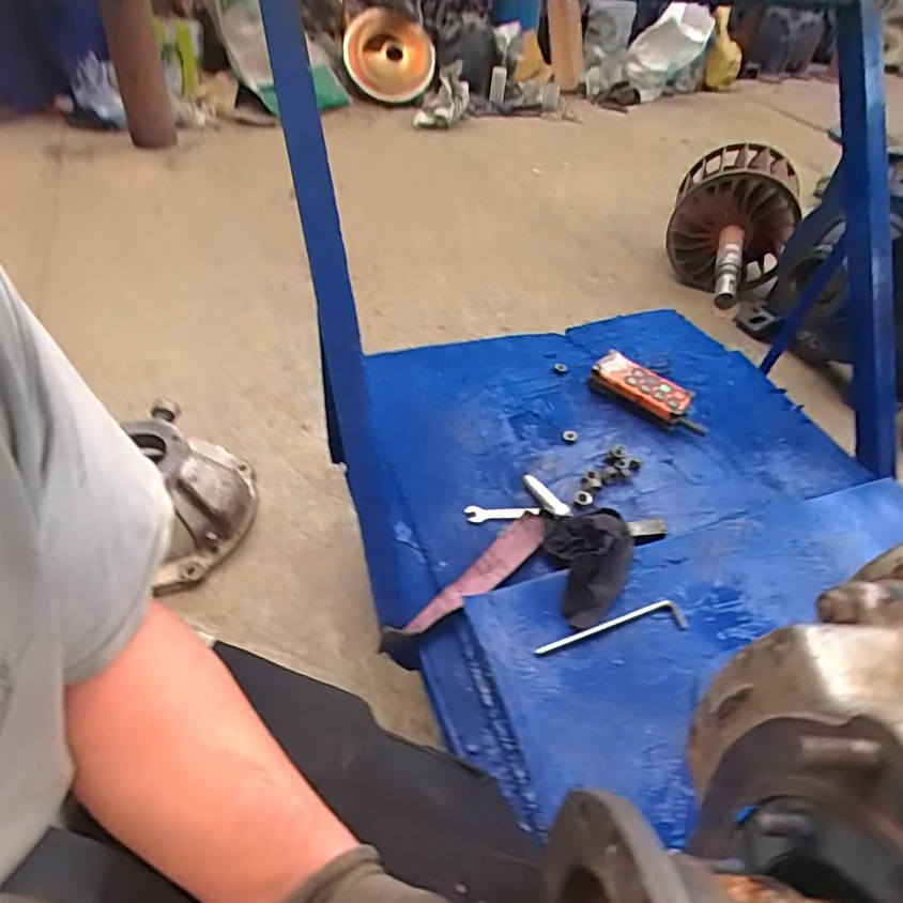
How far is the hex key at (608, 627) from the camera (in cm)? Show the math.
Edges: (533, 650), (687, 622)
Real size parallel to the image plane ≈ 18.3 cm
Size in pixels = √((687 − 533)² + (650 − 622)²) = 157 px
Focal length ≈ 600 px
Distance from the camera = focal length × real size ÷ size in pixels = 600 × 18.3 ÷ 157 = 69.9 cm
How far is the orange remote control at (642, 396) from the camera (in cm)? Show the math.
Edges: (591, 368), (706, 430)
Real size parallel to the image plane ≈ 21.6 cm
Size in pixels = √((706 − 591)² + (430 − 368)²) = 131 px
Distance from the camera = focal length × real size ÷ size in pixels = 600 × 21.6 ÷ 131 = 98.9 cm
